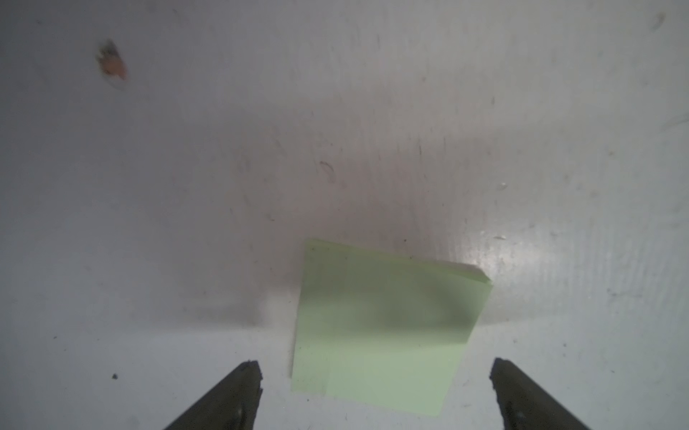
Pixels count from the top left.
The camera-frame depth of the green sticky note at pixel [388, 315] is 11.2 centimeters.
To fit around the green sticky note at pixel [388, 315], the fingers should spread 8.2 centimeters.
